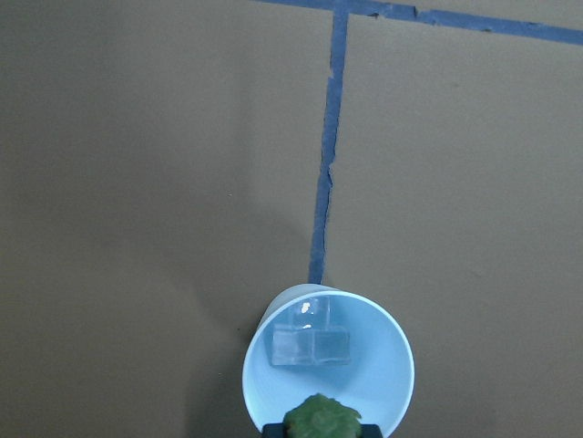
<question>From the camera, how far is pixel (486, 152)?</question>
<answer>Approximately 27.8 cm</answer>
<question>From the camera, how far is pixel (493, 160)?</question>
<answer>Approximately 27.9 cm</answer>
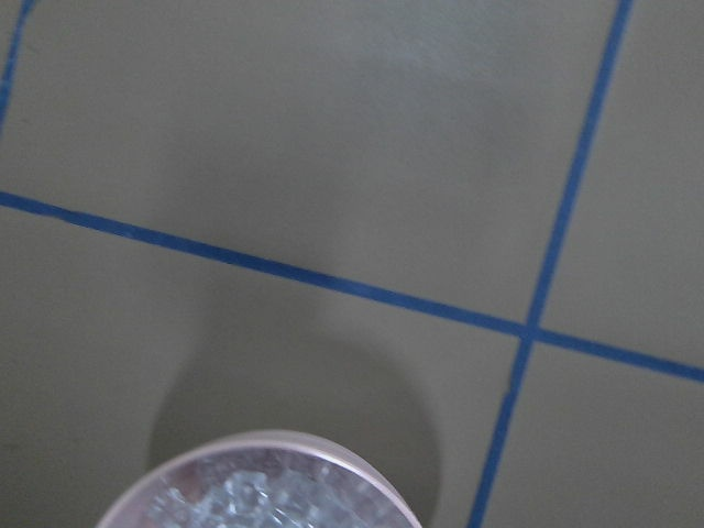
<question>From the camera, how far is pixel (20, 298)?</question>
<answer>Approximately 36.2 cm</answer>
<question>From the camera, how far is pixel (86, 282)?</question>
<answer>Approximately 36.1 cm</answer>
